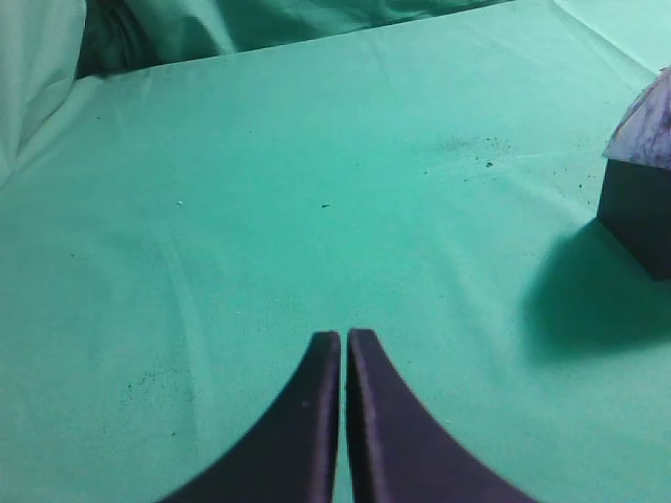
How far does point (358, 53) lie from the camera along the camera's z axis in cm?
60.0

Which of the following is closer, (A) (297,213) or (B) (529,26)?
(A) (297,213)

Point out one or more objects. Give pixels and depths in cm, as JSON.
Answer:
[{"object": "pyramid", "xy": [649, 126], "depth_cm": 26.4}, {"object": "cube block", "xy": [640, 215], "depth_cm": 29.0}]

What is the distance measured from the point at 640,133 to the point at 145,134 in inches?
17.24

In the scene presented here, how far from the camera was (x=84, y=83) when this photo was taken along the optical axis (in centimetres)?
65.5

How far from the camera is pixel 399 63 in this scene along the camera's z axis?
0.563m

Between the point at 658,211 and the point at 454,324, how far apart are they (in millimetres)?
122

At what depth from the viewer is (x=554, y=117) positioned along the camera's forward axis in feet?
1.429

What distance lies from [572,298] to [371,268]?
119 millimetres

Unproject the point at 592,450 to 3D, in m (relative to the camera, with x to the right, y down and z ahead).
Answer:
(0.112, 0.094, 0.226)

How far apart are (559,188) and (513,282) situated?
0.100 meters

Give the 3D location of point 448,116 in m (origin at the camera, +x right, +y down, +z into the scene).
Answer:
(0.101, -0.106, 0.465)

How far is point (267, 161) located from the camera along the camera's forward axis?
456mm

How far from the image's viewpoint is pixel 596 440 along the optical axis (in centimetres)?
22.9

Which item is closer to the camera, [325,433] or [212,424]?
[325,433]

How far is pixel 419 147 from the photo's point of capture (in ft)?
1.425

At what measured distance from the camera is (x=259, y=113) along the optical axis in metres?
0.527

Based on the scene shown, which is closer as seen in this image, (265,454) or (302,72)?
(265,454)
